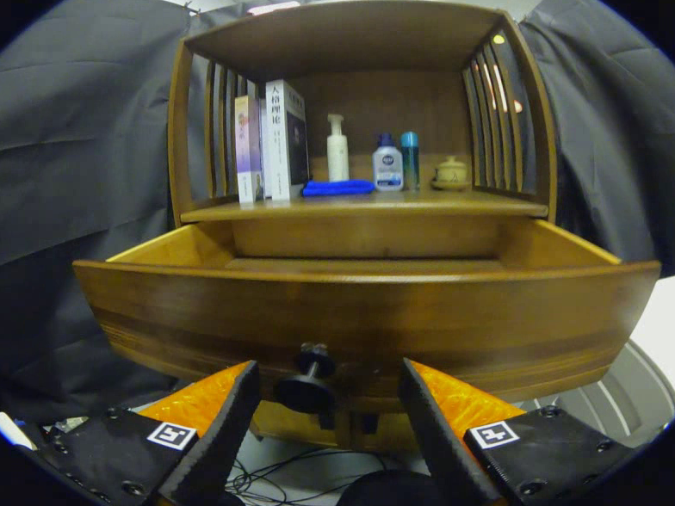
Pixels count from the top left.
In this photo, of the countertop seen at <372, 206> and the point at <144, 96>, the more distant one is the point at <144, 96>.
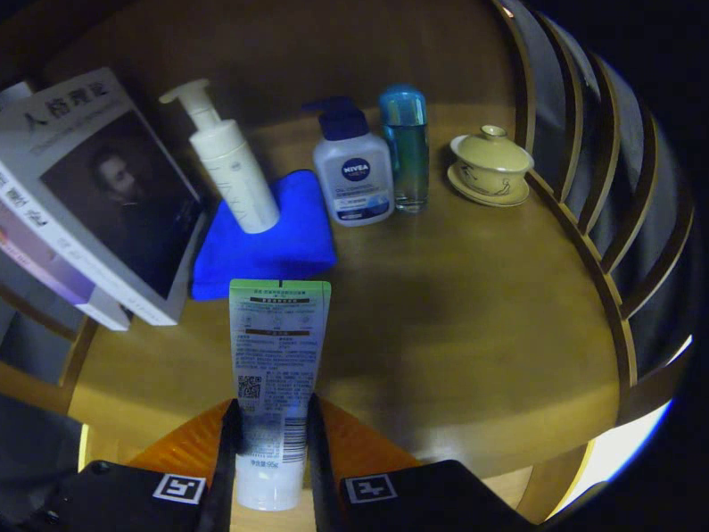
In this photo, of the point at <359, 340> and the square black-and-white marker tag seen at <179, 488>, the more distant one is the point at <359, 340>.
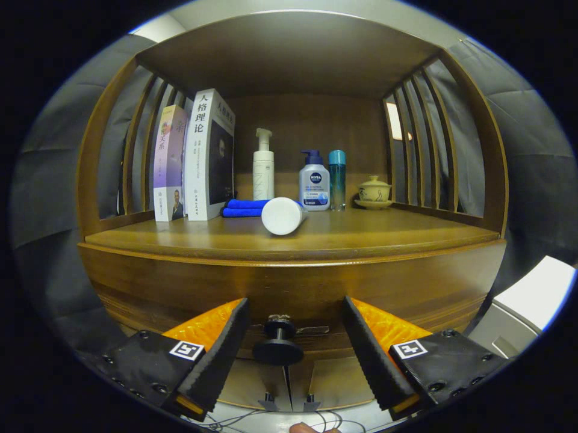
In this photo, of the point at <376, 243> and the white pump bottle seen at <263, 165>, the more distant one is the white pump bottle seen at <263, 165>.
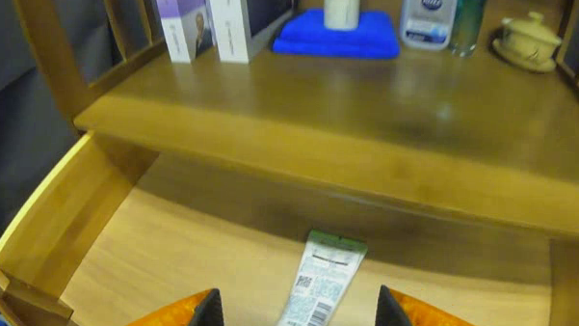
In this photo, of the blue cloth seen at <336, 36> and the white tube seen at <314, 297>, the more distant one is the blue cloth.
